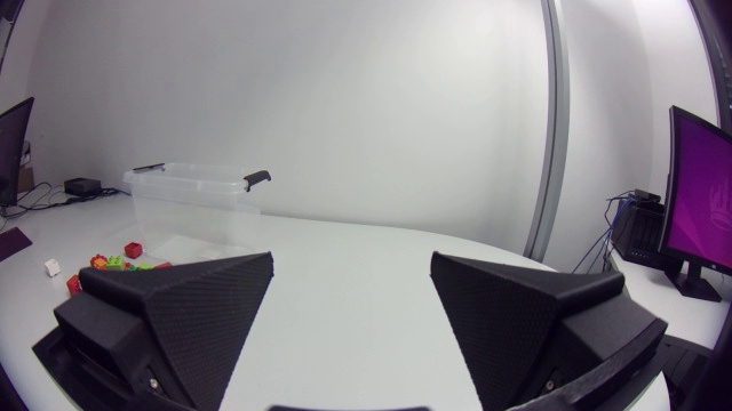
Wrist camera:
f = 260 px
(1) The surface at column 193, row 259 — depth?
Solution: 40.6 centimetres
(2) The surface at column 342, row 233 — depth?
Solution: 70.7 centimetres
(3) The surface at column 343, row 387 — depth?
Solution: 22.5 centimetres
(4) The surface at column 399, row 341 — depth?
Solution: 30.7 centimetres
